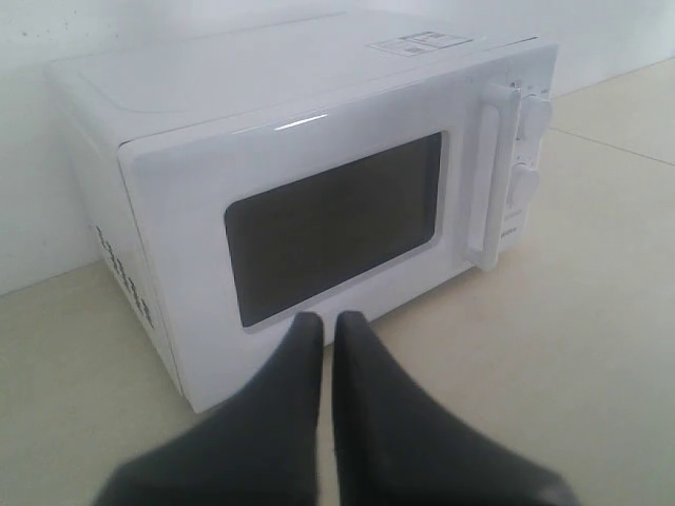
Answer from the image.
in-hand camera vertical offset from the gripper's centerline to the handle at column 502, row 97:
up by 0.7 in
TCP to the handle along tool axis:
14.9 in
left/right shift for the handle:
right by 5.8 in
